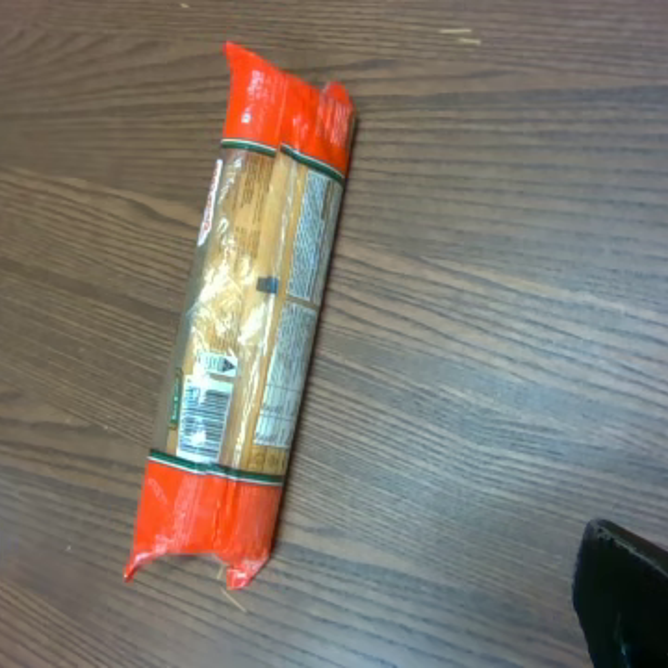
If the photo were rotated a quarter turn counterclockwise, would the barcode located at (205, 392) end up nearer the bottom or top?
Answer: bottom
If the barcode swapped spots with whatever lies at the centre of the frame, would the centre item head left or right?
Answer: left
